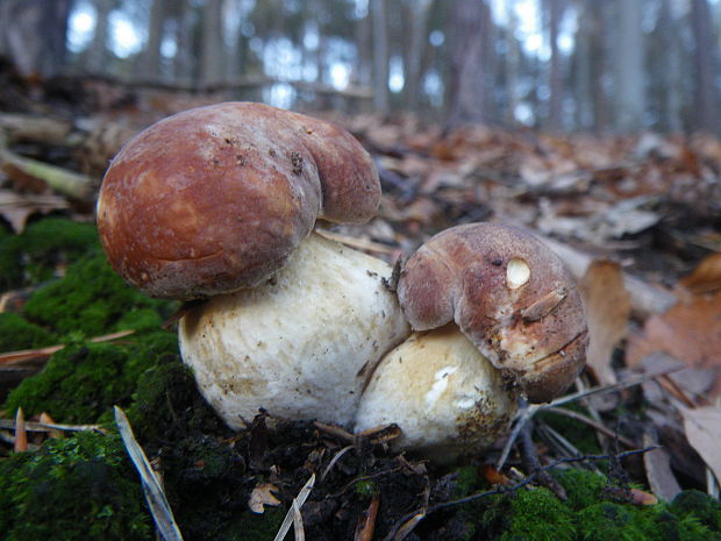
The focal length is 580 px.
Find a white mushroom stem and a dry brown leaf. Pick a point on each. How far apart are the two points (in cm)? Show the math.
White mushroom stem: pixel (295, 339), depth ≈ 19.6 cm
Dry brown leaf: pixel (605, 315), depth ≈ 27.1 cm
Difference in the image plane ≈ 13.6 cm
Depth difference = 27.1 − 19.6 = 7.5 cm
Straight-line distance = √(difference in the image plane² + depth difference²) = √(13.6² + 7.5²) = 15.5 cm
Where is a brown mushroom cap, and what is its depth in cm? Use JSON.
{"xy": [226, 196], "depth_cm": 17.2}
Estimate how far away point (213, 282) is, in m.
0.178
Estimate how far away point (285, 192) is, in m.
0.181
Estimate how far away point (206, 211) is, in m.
0.171
